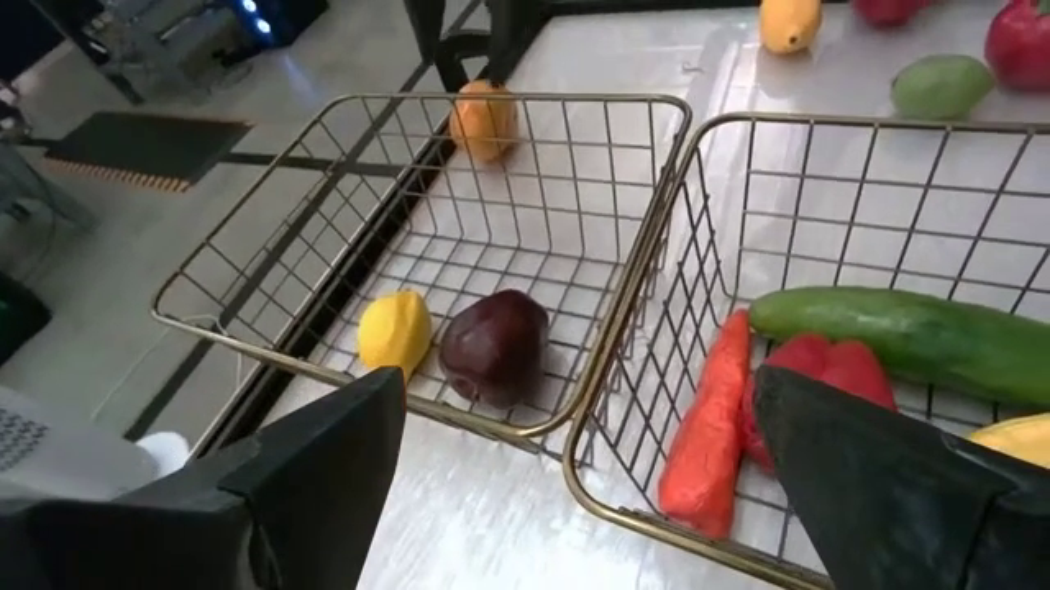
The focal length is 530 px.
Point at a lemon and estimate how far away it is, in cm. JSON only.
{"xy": [394, 328], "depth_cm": 36.3}
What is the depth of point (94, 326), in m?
2.011
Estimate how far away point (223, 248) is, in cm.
210.1
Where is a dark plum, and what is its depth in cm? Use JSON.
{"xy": [497, 341], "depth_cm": 32.1}
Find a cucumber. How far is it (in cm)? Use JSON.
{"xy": [919, 335], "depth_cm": 27.5}
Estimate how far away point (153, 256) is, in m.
2.196
